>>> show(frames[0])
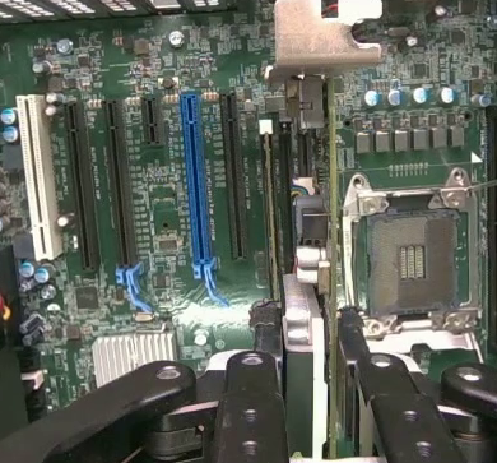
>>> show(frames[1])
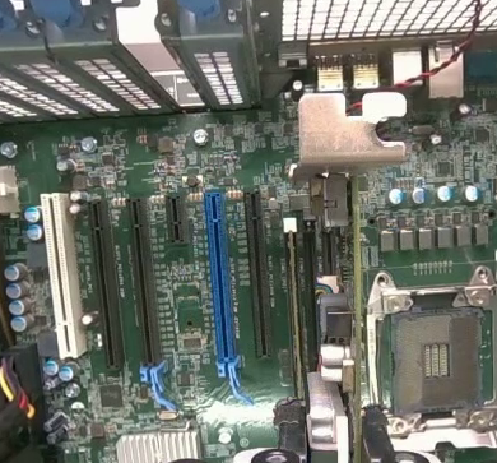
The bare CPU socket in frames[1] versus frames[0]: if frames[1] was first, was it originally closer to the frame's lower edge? yes
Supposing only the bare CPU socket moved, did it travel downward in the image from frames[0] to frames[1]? yes
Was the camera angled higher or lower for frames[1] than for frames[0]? higher
